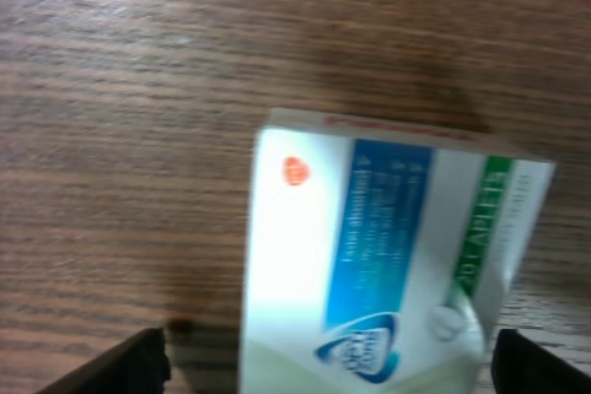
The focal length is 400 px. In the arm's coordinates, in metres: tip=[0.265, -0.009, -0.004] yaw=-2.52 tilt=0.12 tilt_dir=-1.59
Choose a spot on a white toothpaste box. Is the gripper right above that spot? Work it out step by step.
White toothpaste box: at (396, 203)
Going straight down, the gripper lands at: (328, 349)
Gap right in the image ≈ 0.010 m
Gap up in the image ≈ 0.042 m
Image right, in the arm's axes = (cos(yaw), sin(yaw)) = (cos(-2.52), sin(-2.52)) = (-0.813, -0.582)
Image up, in the arm's axes = (-sin(yaw), cos(yaw)) = (0.582, -0.813)
Move = gap right × image right + gap up × image up = 0.010 × (-0.813, -0.582) + 0.042 × (0.582, -0.813) = (0.016, -0.040) m
Goal = tip + move = (0.265, -0.009) + (0.016, -0.040) = (0.281, -0.049) m
Distance to move = √(0.016² + (-0.040)²) = 0.043 m
Lined up (within 0.02 m)? 0.043 ≥ 0.02, so no
